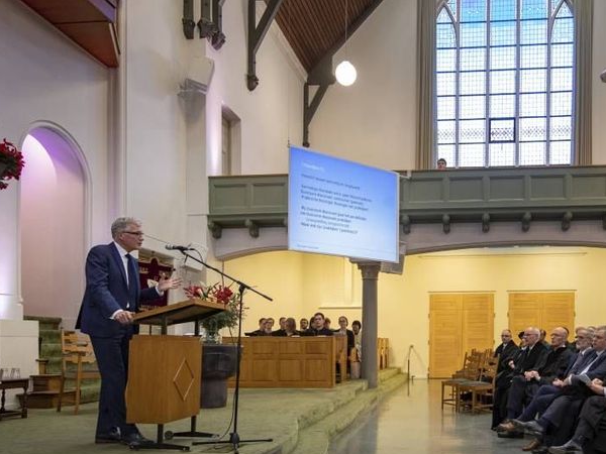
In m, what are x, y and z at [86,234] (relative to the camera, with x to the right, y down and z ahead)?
(-2.58, 0.09, 10.04)

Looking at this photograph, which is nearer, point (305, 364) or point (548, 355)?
point (548, 355)

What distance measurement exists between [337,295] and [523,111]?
611 centimetres

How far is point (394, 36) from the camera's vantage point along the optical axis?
64.1ft

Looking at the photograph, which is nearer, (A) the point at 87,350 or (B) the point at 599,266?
(A) the point at 87,350

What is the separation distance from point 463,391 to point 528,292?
769 centimetres

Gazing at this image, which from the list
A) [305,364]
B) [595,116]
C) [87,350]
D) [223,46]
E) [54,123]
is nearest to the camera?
[87,350]

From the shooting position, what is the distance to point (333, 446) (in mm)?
7566

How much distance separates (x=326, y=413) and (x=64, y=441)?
14.0ft

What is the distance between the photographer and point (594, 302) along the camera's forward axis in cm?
1891

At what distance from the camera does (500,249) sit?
19491 mm

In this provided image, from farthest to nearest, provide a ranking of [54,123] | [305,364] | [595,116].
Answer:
1. [595,116]
2. [305,364]
3. [54,123]

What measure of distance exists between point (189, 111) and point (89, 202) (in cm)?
353

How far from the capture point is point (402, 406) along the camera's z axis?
12.1 m

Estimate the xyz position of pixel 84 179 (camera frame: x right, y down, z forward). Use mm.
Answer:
(-2635, -581, 10136)

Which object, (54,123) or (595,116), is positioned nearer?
(54,123)

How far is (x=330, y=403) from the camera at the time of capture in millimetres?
9415

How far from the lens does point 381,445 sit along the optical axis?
7625 millimetres

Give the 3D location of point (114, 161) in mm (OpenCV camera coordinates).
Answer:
(-2377, -825, 10598)

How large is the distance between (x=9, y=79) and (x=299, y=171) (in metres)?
3.13

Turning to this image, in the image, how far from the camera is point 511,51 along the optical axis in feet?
63.8

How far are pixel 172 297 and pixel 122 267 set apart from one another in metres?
7.28

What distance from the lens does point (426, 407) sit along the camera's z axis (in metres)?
12.0
